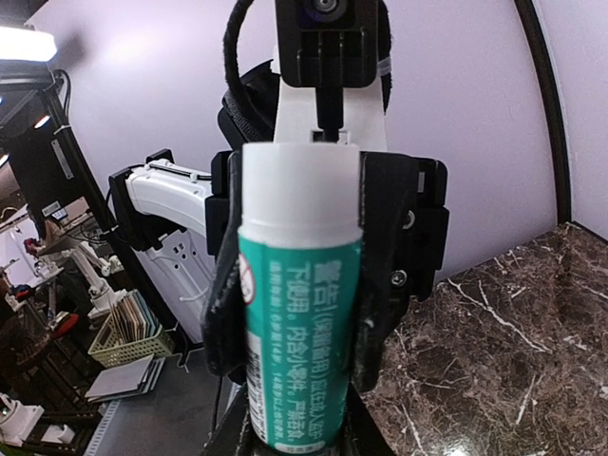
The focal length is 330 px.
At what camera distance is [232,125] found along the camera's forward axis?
0.228 meters

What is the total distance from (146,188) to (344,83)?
0.308m

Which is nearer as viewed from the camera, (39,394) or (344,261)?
(344,261)

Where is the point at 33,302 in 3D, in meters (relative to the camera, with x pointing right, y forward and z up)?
(-2.586, 2.447, -0.731)

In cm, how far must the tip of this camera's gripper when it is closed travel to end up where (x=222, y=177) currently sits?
9.2

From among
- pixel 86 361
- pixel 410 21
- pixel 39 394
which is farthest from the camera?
pixel 86 361

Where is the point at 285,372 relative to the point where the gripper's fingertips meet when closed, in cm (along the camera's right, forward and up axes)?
(-0.2, -3.7, 2.5)

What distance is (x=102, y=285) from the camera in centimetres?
114.1

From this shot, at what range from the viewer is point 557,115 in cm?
52.5

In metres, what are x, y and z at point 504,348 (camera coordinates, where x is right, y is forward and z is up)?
(0.330, 0.415, -0.188)

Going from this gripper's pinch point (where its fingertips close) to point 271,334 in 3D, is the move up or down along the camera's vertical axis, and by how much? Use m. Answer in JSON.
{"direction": "up", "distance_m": 0.033}

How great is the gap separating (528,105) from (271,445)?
0.770m

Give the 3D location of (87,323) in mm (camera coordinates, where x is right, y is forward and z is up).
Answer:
(-1911, 2503, -874)

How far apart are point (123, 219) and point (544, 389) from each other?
627 millimetres

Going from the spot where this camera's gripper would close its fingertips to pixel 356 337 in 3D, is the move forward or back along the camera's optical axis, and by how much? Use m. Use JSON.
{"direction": "back", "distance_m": 0.035}

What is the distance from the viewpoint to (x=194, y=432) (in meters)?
0.502

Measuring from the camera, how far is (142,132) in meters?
0.580

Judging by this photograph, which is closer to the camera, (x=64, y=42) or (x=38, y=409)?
(x=64, y=42)

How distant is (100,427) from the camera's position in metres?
0.569

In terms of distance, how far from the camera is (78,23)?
0.486m

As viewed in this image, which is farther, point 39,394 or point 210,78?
point 39,394

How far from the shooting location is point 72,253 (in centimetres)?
106.7

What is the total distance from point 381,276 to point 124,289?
1.343m

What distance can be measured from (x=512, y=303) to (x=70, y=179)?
1.020 meters

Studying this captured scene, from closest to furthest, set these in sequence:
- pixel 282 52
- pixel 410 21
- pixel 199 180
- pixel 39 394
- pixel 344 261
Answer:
pixel 344 261 < pixel 282 52 < pixel 199 180 < pixel 410 21 < pixel 39 394

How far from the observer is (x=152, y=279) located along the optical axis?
2.297 feet

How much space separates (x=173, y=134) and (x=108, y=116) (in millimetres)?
155
